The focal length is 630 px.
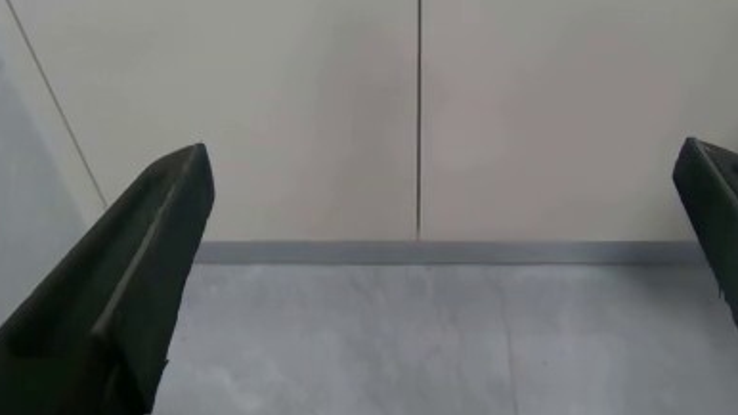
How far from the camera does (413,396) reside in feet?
2.814

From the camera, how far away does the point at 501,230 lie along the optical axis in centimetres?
87.5

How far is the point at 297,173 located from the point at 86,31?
286 mm

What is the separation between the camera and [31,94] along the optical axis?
0.722 meters

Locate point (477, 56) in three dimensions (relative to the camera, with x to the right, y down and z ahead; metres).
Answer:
(0.117, -0.164, 0.669)

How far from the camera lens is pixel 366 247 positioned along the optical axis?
985mm

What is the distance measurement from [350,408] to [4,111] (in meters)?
0.554

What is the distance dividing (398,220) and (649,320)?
1.338 ft

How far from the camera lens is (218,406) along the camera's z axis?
863mm

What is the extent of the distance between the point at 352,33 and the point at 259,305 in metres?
0.487

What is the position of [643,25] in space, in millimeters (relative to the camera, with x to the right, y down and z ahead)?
(287, -190, 632)

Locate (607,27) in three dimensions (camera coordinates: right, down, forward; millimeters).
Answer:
(249, -188, 636)

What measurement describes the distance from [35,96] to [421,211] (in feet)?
1.605

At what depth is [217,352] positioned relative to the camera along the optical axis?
3.019 ft

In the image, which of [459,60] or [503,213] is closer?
[459,60]

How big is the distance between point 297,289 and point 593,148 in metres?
0.499

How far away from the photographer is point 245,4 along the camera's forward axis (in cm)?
63.7

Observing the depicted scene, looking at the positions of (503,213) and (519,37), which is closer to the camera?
(519,37)

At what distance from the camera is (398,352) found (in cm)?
90.6

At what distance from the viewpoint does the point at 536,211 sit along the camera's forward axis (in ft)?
2.779

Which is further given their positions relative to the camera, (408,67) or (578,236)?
(578,236)
